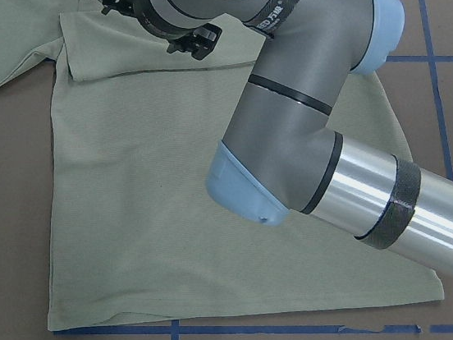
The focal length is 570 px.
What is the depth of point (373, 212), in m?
0.46
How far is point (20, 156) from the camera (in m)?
0.84
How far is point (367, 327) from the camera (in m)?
0.76
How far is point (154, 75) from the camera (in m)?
0.89
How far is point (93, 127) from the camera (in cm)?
85.6
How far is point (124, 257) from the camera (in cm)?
78.5
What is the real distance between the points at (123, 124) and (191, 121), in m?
0.10
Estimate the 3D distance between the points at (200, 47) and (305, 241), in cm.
32.7
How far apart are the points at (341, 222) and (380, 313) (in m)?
0.36
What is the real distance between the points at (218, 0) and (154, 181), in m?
0.43
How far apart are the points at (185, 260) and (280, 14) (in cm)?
43.9
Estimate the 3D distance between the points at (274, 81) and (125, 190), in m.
0.41
